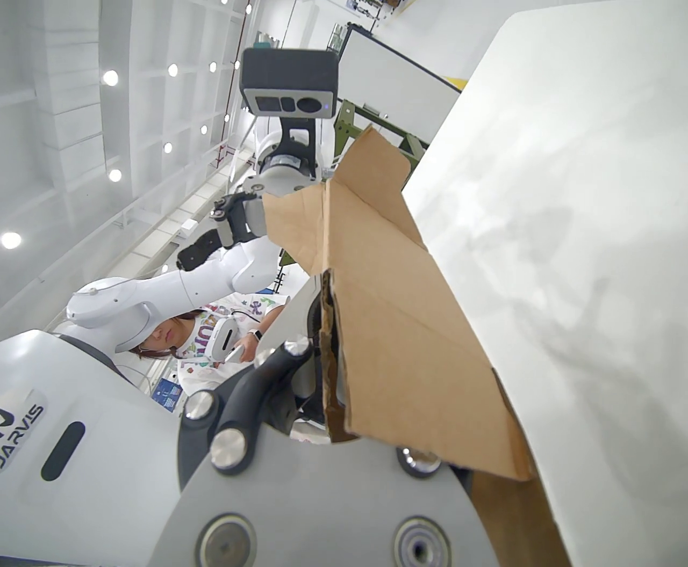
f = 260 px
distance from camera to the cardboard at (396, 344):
0.072 m
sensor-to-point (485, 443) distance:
0.062 m
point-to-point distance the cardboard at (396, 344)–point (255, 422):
0.042 m
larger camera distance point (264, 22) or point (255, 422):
point (264, 22)
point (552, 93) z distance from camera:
0.251 m
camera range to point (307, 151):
0.260 m
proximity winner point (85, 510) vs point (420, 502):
point (420, 502)
